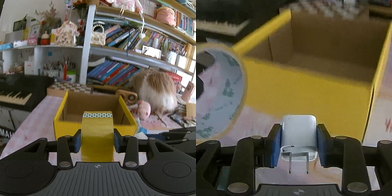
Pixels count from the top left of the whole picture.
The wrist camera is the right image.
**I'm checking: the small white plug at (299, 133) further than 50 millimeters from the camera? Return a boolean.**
True

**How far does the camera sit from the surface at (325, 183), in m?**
It's roughly 0.261 meters from the lens.

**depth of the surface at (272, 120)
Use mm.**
I'd say 356 millimeters.

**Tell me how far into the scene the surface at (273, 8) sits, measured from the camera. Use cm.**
The camera is 68.3 centimeters from the surface at (273, 8).

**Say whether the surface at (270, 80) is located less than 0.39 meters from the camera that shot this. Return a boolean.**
True

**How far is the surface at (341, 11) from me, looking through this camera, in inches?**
23.1 inches from the camera.

